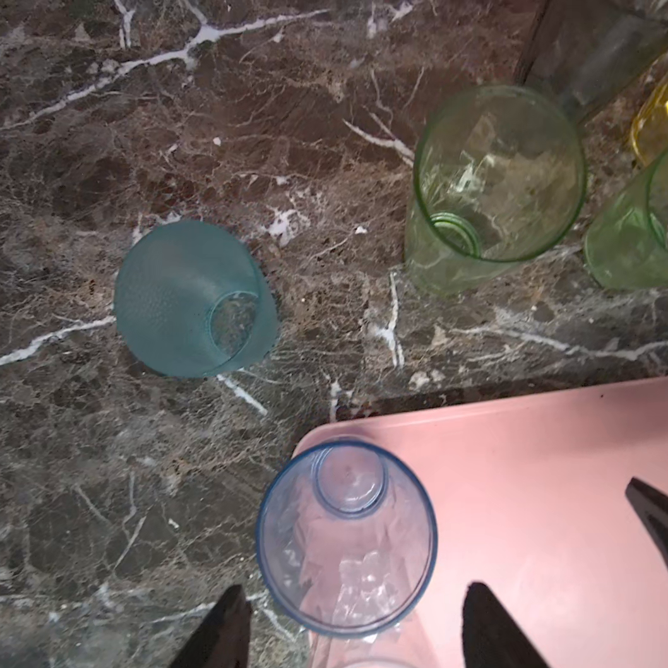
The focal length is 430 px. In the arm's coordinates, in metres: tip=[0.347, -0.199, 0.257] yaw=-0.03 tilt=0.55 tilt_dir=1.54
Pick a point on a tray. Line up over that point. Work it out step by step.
Tray: at (578, 489)
Spot straight below the gripper: (346, 460)
Error right in the picture ≈ 0.181 m
Error up in the picture ≈ -0.021 m
Picture right, in the arm's axes = (cos(yaw), sin(yaw)) = (cos(-0.03), sin(-0.03)) = (1.000, -0.030)
Picture up, in the arm's axes = (-sin(yaw), cos(yaw)) = (0.030, 1.000)
Move = error right × picture right + error up × picture up = 0.181 × (1.000, -0.030) + (-0.021) × (0.030, 1.000) = (0.180, -0.026) m
New position = tip + move = (0.347, -0.199) + (0.180, -0.026) = (0.527, -0.225) m
Length of the move = √(0.180² + (-0.026)²) = 0.182 m
Lined up before the move (within 0.02 m)? 0.182 ≥ 0.02, so no
